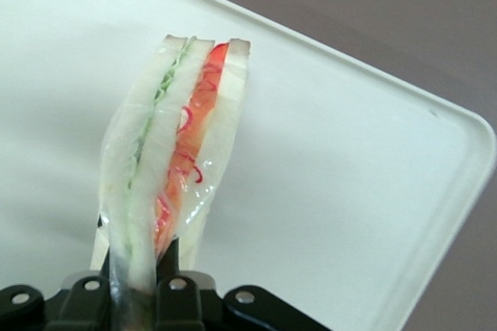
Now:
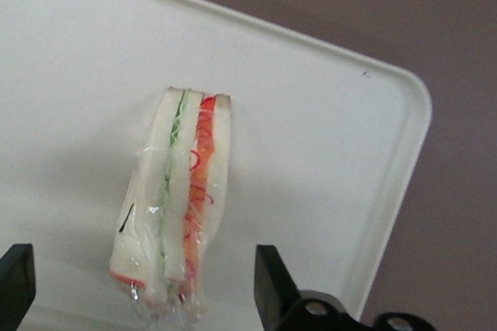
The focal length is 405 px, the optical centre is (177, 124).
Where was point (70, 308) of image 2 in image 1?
hidden
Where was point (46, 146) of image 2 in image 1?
[98, 162]
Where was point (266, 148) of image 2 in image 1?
[322, 180]
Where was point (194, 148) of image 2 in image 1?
moved
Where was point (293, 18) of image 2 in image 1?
[369, 49]
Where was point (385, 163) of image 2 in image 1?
[438, 204]
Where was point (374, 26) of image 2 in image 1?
[451, 64]
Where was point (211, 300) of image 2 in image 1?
hidden
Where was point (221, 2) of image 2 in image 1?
[297, 26]
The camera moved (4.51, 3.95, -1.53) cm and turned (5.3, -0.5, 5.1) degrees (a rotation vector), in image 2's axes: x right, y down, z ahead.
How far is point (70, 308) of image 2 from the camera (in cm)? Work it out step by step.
In image 1: hidden, so can't triangulate
Depth by eye ≈ 29.7 cm
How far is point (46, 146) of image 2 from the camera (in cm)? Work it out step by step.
In image 1: (98, 162)
Lens distortion: small
With the camera's turn undone = (98, 162) rotated by (-5.3, 0.5, -5.1) degrees = (106, 207)
Shift in y = 207 - 146 = 61 px
Pixels from centre = 207 - 124 = 83 px
Depth = (focal length × move down - pixels from centre × move ahead) / shift = (405 × 3.95 - 83 × (-1.53)) / 61 = (1599.75 - (-126.99)) / 61 = 1726.74 / 61 = 28.3 cm
